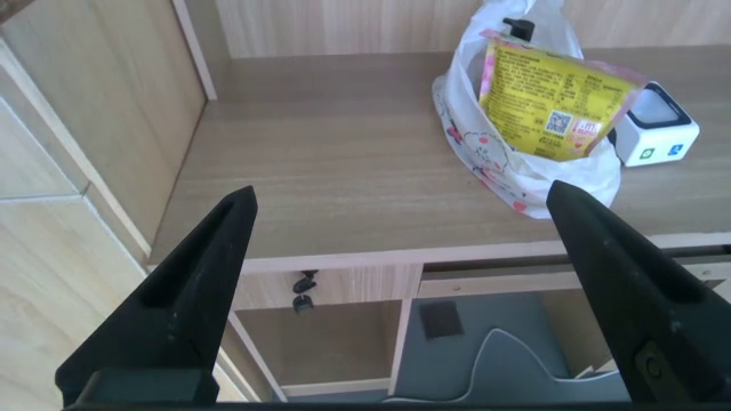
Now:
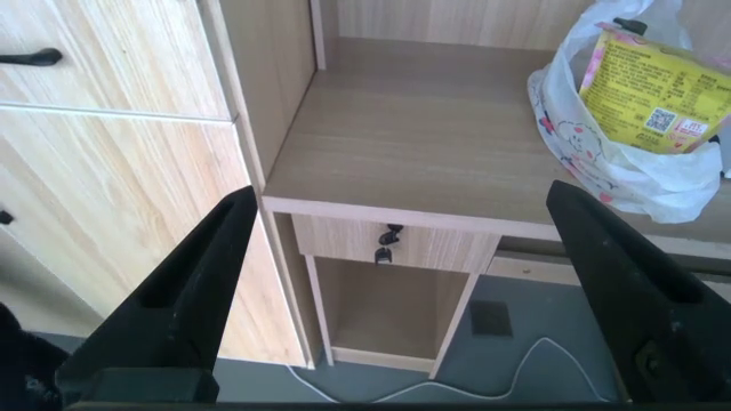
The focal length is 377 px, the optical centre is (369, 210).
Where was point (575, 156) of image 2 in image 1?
[485, 167]
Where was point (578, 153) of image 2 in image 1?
[487, 164]
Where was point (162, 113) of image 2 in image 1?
out of view
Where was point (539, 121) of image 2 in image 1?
[447, 131]
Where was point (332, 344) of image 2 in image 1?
[281, 384]
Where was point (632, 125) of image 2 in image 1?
[533, 129]
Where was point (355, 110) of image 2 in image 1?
[253, 142]
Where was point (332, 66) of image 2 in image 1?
[225, 94]
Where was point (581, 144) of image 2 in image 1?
[488, 155]
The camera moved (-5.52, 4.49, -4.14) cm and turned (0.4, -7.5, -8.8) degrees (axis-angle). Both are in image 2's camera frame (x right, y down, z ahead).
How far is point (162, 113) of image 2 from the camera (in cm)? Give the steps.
In image 1: out of view, so can't triangulate
Depth by eye ≈ 38.3 cm
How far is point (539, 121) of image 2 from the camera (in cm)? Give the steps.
In image 1: (447, 131)
Lens distortion: small
Without the rotation = (447, 131) rotated by (-0.4, 7.5, 8.8) degrees = (511, 148)
Shift in x = 511 − 539 = -28 px
Pixels from centre = 511 − 369 = 142 px
Depth = (focal length × move right − pixels from centre × move ahead) / shift = (377 × (-5.52) − 142 × (-4.14)) / (-28) = (-2081.04 − (-587.88)) / (-28) = -1493.16 / (-28) = 53.3 cm
